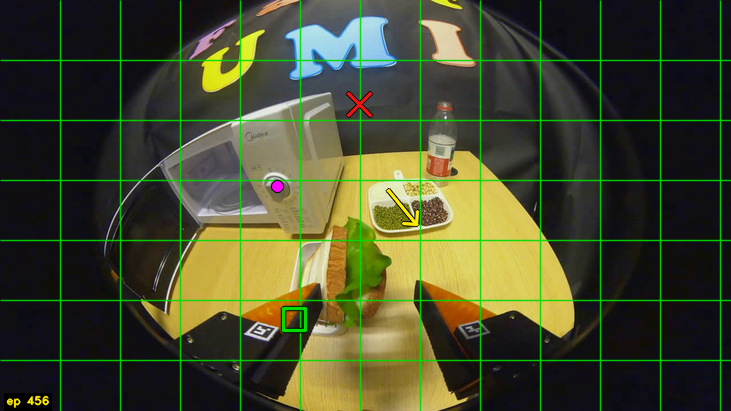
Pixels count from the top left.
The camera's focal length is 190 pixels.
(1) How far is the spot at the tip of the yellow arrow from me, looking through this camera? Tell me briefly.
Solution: Maybe 29.9 centimetres.
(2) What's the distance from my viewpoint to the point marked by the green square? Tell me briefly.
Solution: Depth: 8.4 centimetres.
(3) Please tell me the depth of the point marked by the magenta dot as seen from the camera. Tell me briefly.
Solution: Estimated at 22.1 centimetres.
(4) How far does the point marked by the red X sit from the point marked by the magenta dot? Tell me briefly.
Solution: They're about 41.2 centimetres apart.
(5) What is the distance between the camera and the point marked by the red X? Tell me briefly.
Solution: I'd say 46.2 centimetres.
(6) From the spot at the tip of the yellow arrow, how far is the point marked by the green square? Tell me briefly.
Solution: That's roughly 25.4 centimetres.
